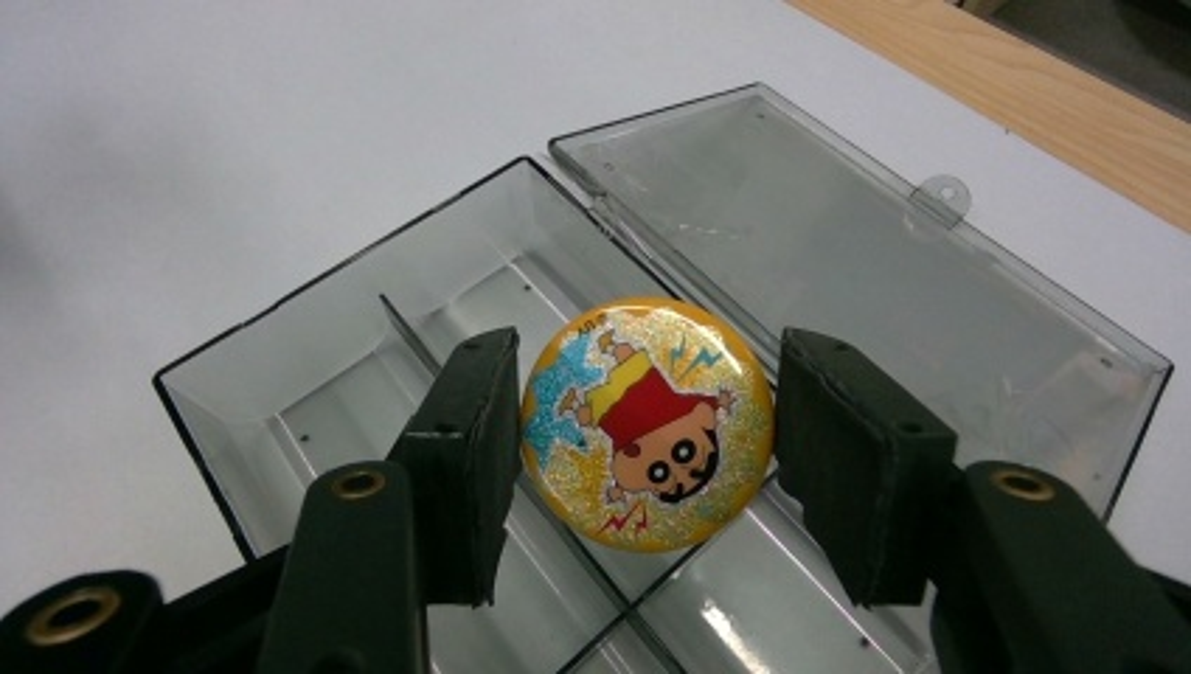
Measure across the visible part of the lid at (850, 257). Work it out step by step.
Physical size ≈ 19.4 cm
Edge pixels: (625, 121), (1141, 434)
Apparent size = sqrt((1141 - 625)^2 + (434 - 121)^2) = 604 px
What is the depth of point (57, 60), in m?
0.29
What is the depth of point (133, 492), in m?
0.19
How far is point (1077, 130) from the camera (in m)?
0.28
